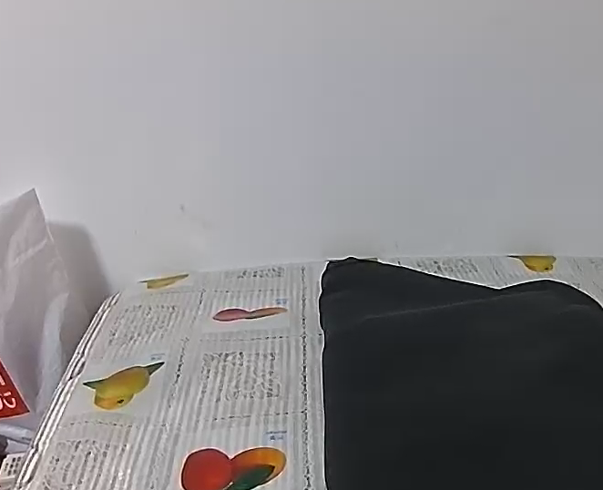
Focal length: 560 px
Prompt: Find the depth of the point at column 403, row 473. Tell me briefly.
Response: Close to 31.7cm.

Prompt: depth from camera for the point at column 433, row 143
Answer in a sentence.
Response: The depth is 70.2cm.

Prompt: What's the camera's distance to the point at column 463, row 17? Tell me briefly.
Response: Looks like 64.5cm.

Prompt: Which is nearest the camera out of the point at column 542, row 352 and the point at column 280, row 393? Answer in a sentence.
Response: I'd say the point at column 542, row 352.

